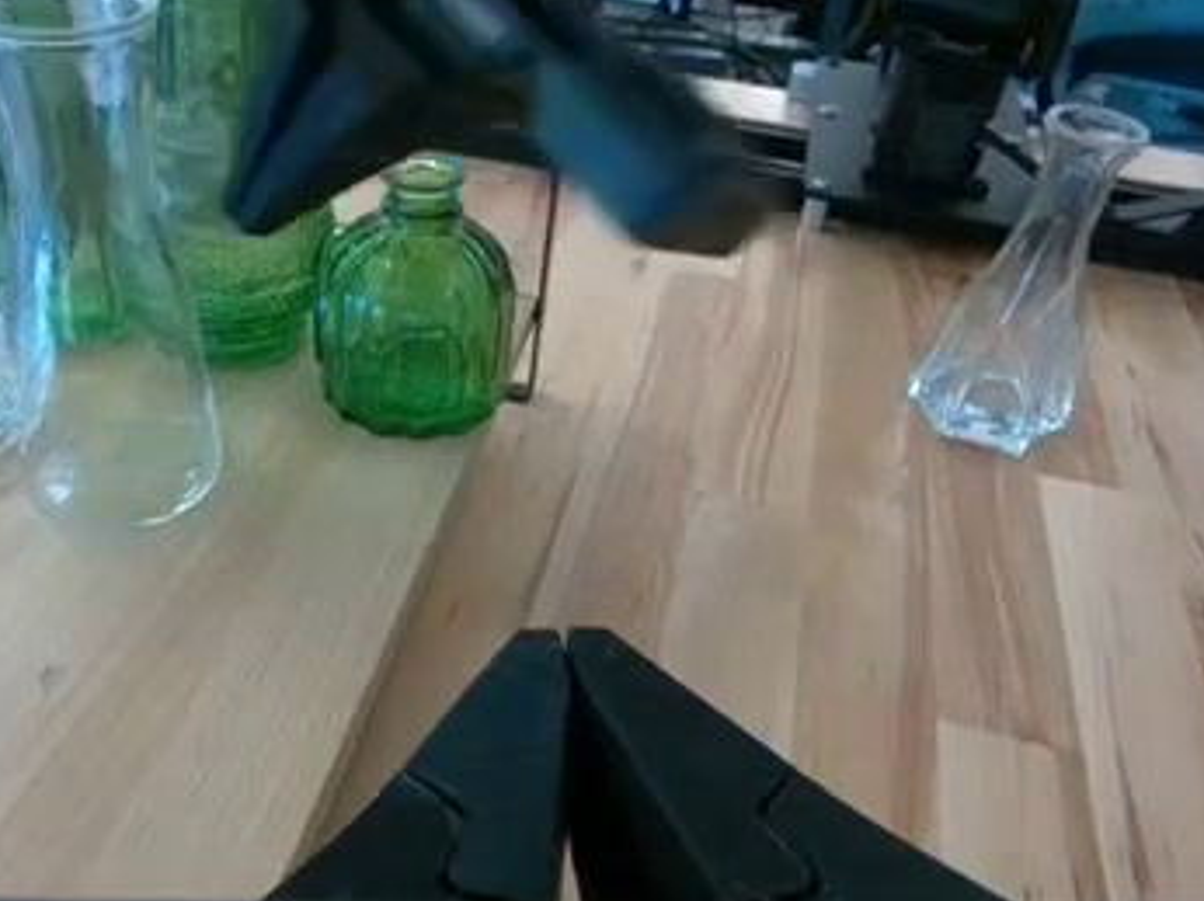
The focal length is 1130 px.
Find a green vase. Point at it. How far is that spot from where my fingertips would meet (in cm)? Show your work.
Where the fingertips would meet: at (575, 685), depth ≈ 11.0 cm
Green vase: at (419, 290), depth ≈ 35.6 cm
Ahead = object depth − fingertip depth = 35.6 − 11.0 = 24.6 cm
Right of the fingertips ≈ -2.6 cm
Down from the fingertips ≈ -8.1 cm
Distance = √(ahead² + right² + down²) = √(24.6² + (-2.6)² + (-8.1)²) = 26.0 cm
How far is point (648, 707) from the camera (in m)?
0.09
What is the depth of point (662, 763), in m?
0.08
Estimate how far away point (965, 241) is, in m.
0.61
